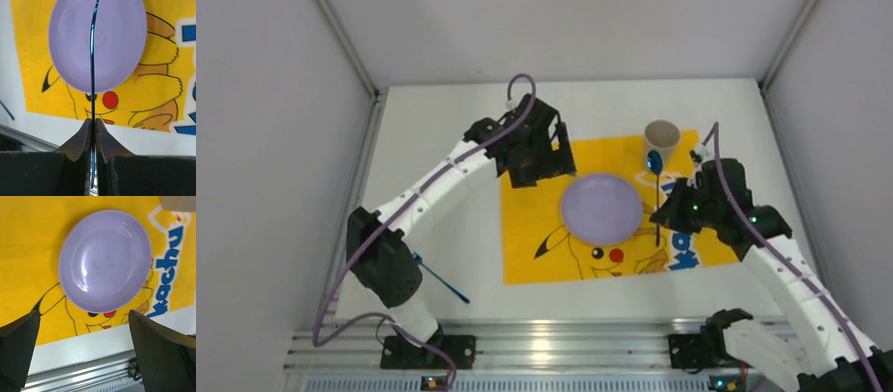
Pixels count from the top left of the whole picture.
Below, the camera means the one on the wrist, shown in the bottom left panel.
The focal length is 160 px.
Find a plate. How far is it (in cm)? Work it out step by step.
Location: (105, 261)
Opposite edges: (72, 302), (137, 220)
Span in pixels = √((137 − 72)² + (302 − 220)²) = 105 px
Real span ≈ 19.8 cm
Depth = focal length × real span ÷ span in pixels = 160 × 19.8 ÷ 105 = 30.2 cm
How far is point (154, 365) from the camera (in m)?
0.09
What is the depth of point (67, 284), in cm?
30.4
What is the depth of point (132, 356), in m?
0.48
